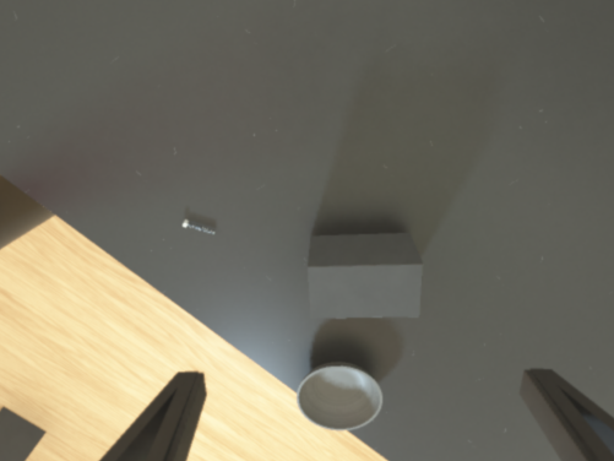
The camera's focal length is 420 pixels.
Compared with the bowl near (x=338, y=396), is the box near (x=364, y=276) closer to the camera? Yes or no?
Yes.
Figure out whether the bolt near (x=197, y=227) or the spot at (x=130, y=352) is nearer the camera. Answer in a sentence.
In the depth comparison of the spot at (x=130, y=352) and the bolt near (x=197, y=227), the closer one is the bolt near (x=197, y=227).
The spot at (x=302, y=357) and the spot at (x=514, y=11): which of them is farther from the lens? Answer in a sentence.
Seen from the camera, of the spot at (x=302, y=357) and the spot at (x=514, y=11) the further one is the spot at (x=302, y=357).
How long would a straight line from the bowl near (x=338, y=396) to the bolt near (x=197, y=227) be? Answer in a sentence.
Going straight from the bowl near (x=338, y=396) to the bolt near (x=197, y=227) covers 29.8 cm.
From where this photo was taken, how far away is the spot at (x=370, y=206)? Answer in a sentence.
The z-distance from the camera to the spot at (x=370, y=206) is 45.8 cm.
